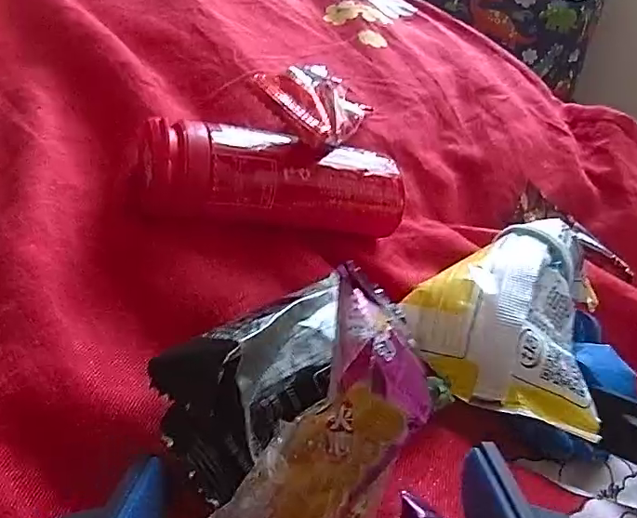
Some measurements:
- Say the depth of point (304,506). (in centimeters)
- 10.2 centimeters
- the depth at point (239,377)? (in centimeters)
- 11.6 centimeters
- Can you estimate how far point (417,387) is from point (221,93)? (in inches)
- 7.4 inches
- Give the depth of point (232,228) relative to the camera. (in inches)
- 7.3 inches
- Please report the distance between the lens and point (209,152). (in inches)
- 6.8 inches
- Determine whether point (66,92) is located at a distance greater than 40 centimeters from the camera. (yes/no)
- No
